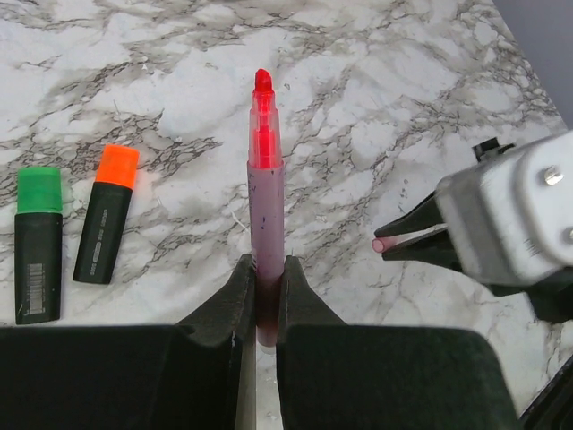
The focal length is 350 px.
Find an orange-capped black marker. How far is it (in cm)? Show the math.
Position in the image: (112, 190)
Opposite edges: (91, 282), (122, 146)
Apparent size = sqrt((122 - 91)^2 + (282 - 146)^2) = 139 px
Physical size ≈ 10.5 cm
Depth = focal length * physical size / apparent size = 350 * 10.5 / 139 = 26.4 cm
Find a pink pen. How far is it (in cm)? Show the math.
Position in the image: (265, 166)
Opposite edges: (250, 208), (283, 207)
Apparent size = sqrt((283 - 250)^2 + (208 - 207)^2) = 33 px
Physical size ≈ 1.0 cm
Depth = focal length * physical size / apparent size = 350 * 1.0 / 33 = 10.6 cm
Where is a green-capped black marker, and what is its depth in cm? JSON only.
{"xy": [38, 215], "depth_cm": 23.7}
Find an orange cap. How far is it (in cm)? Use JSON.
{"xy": [118, 165], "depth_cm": 26.6}
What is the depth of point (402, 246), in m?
0.25
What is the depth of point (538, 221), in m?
0.11
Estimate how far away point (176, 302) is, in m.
0.27
